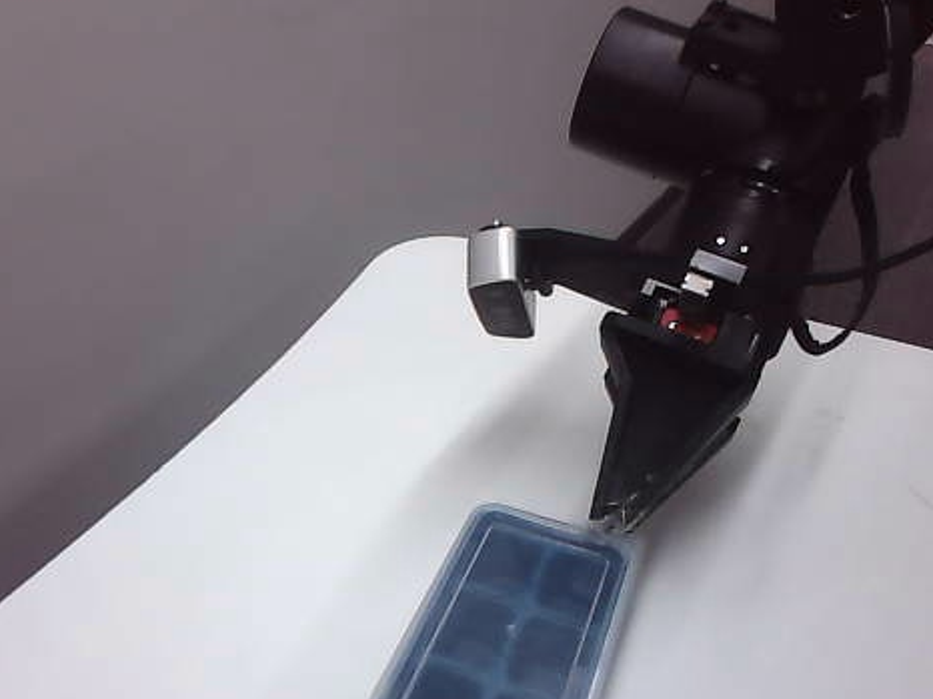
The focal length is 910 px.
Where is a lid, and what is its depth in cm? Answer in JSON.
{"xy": [489, 687], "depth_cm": 30.5}
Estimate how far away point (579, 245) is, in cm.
36.2
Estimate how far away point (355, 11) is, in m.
0.88
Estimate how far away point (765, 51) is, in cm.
33.3
